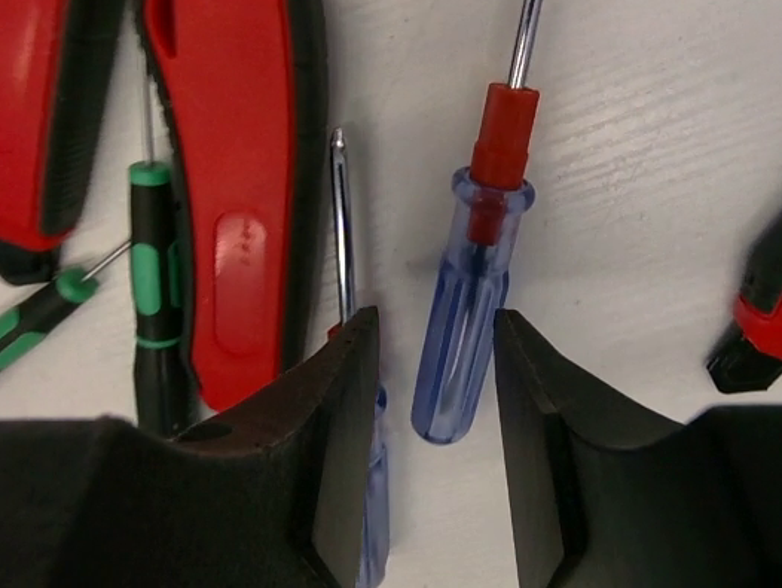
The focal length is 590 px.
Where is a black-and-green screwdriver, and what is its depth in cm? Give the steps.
Location: (152, 305)
Opposite edges: (131, 253), (177, 249)
Apparent span = √((177 − 131)² + (253 − 249)²) = 46 px
Actual span ≈ 1.1 cm
Depth = focal length × actual span / apparent span = 590 × 1.1 / 46 = 14.1 cm
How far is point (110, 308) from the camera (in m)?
0.17
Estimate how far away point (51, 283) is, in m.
0.16
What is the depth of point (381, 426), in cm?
18.0
